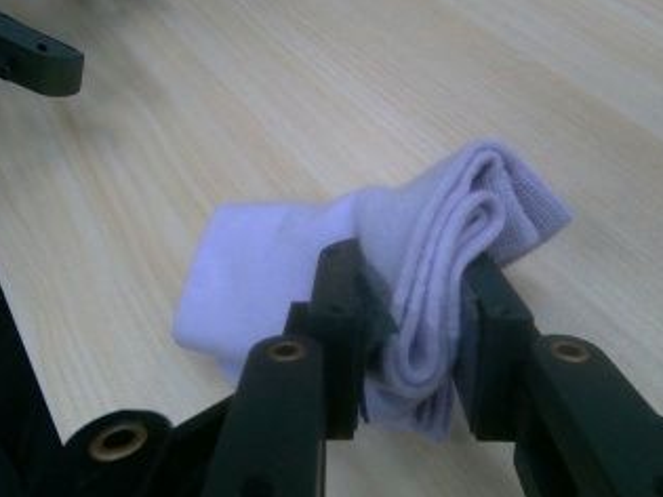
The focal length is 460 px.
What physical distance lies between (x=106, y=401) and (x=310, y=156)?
100mm

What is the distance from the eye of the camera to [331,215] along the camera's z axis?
0.324 ft

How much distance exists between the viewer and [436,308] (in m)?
0.080

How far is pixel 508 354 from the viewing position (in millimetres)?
70

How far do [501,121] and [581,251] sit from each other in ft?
0.161

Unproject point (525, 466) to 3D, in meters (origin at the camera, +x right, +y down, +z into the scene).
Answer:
(0.029, 0.033, 0.068)

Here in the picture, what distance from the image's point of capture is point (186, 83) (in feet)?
0.617

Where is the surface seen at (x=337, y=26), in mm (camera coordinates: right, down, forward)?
(3, -87, 178)

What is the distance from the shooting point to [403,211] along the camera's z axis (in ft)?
0.290

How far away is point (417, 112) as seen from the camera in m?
0.153

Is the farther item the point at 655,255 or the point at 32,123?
the point at 32,123

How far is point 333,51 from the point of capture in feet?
0.569

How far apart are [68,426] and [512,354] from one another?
5.37 inches

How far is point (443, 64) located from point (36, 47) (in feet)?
0.454

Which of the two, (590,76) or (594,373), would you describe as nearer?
(594,373)

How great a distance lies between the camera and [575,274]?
12.0cm

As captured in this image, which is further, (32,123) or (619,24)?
(32,123)

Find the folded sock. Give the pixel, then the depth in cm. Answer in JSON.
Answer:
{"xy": [417, 279], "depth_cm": 8.2}
